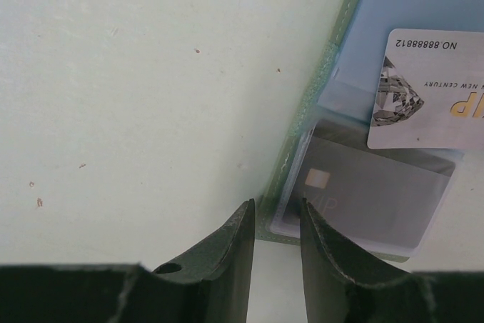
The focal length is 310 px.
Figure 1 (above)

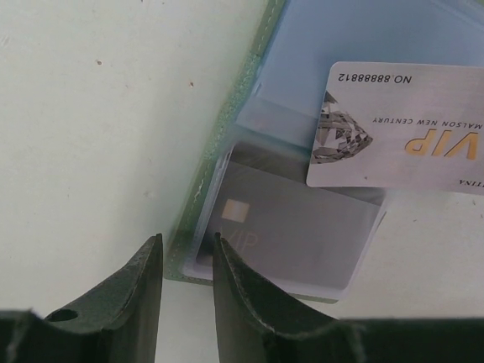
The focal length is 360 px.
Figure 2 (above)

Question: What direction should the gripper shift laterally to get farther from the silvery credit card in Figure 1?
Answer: left

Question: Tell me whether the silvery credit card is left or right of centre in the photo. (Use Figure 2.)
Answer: right

